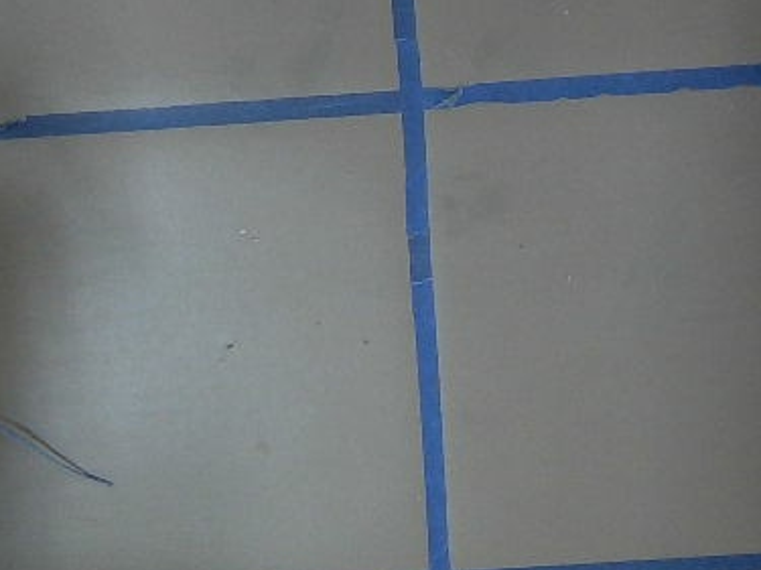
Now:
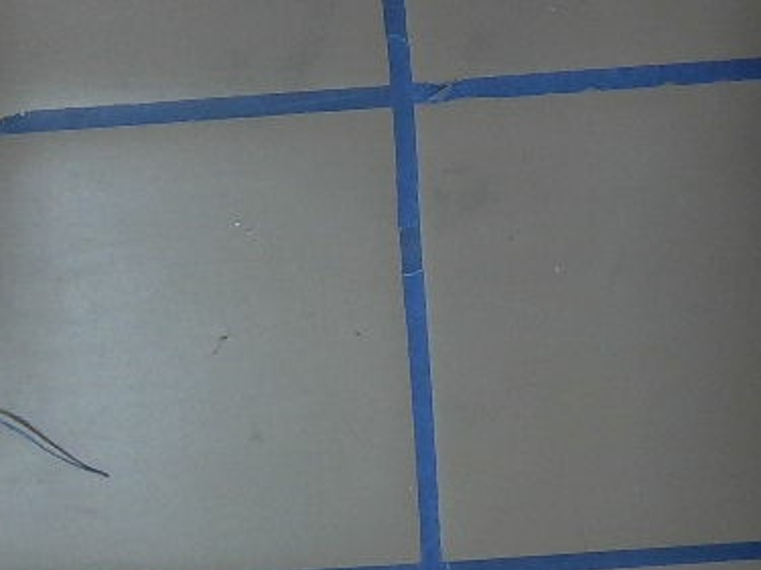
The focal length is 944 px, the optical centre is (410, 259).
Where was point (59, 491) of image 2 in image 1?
[63, 500]
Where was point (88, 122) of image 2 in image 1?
[90, 127]
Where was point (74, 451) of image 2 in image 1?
[77, 460]
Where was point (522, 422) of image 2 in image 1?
[532, 433]
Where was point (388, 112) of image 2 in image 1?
[397, 118]
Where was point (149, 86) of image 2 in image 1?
[152, 90]
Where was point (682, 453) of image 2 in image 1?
[695, 464]
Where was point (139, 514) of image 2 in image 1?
[143, 523]
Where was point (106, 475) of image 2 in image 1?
[110, 484]
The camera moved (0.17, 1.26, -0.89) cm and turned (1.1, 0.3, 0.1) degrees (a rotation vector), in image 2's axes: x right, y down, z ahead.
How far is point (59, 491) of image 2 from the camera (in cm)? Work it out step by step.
Match in image 1: (63, 500)
Lens distortion: small
With the camera's turn undone = (63, 500) rotated by (-1.1, -0.3, -0.1) degrees = (56, 521)
Parallax in y = 521 - 491 = 30 px
Pixels from centre = 521 - 259 = 262 px
Depth = (focal length × move down - pixels from centre × move ahead) / parallax = (944 × 1.26 - 262 × (-0.89)) / 30 = (1189.44 - (-233.18)) / 30 = 1422.62 / 30 = 47.4 cm
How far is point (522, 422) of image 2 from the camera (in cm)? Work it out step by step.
Match in image 1: (532, 433)
Lens distortion: small
With the camera's turn undone = (532, 433) rotated by (-1.1, -0.3, -0.1) degrees = (528, 451)
Parallax in y = 451 - 422 = 29 px
Pixels from centre = 451 - 259 = 192 px
Depth = (focal length × move down - pixels from centre × move ahead) / parallax = (944 × 1.26 - 192 × (-0.89)) / 29 = (1189.44 - (-170.88)) / 29 = 1360.32 / 29 = 46.9 cm
